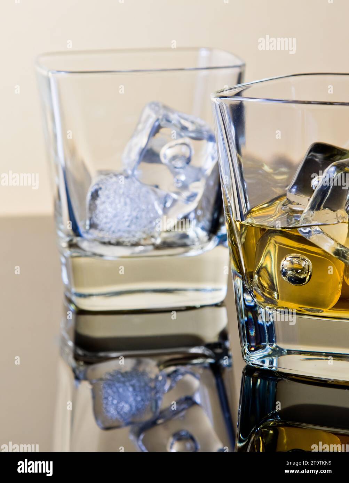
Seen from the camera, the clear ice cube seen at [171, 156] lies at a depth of 35.2 centimetres.
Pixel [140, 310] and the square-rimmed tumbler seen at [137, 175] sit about 5.3 centimetres from each other.
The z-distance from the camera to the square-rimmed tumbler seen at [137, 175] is 35.0 centimetres.
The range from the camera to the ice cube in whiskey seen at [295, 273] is 29.3 centimetres.
